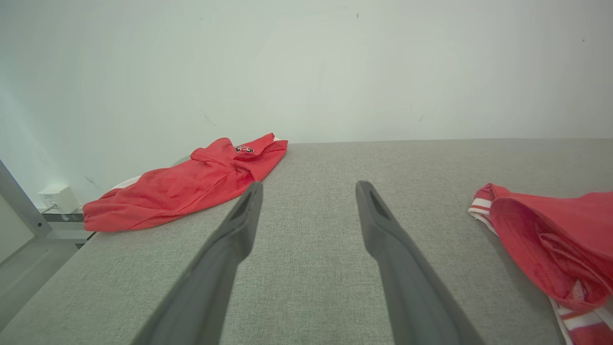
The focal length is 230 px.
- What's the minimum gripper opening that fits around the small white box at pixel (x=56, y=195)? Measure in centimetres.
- It measures about 9.6 centimetres.
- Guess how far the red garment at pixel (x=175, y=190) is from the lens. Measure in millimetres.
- I'd say 321 millimetres.
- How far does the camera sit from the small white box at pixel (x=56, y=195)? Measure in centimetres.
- Looks like 72.8 centimetres.
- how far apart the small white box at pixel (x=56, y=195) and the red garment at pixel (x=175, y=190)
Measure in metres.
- It's about 0.758 metres.
